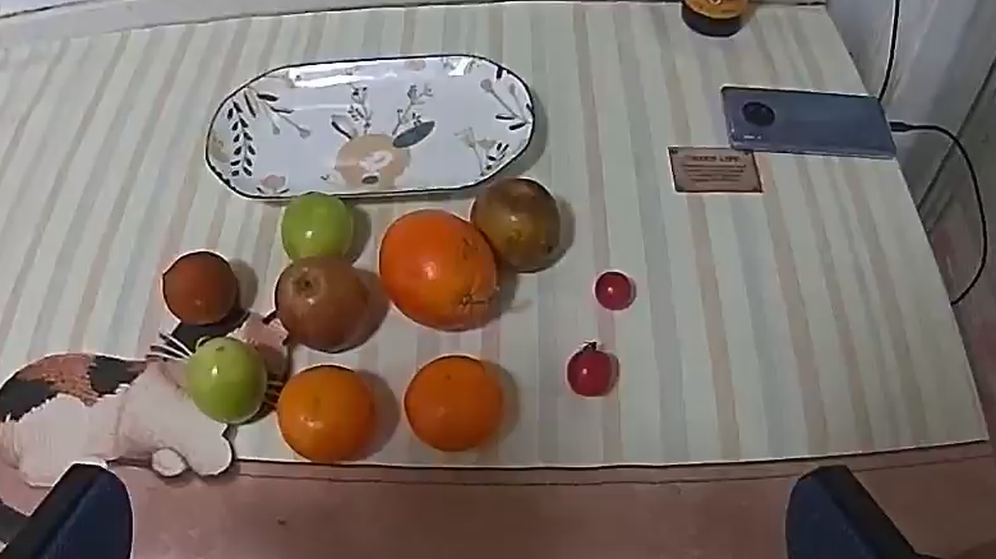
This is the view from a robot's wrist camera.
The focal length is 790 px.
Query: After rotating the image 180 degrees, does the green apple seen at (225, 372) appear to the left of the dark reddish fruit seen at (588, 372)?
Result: no
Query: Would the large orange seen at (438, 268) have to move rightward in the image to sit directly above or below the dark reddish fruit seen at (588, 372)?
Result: yes
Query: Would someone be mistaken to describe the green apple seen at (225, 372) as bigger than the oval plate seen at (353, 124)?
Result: yes
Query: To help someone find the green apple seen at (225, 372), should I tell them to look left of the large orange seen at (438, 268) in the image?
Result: yes
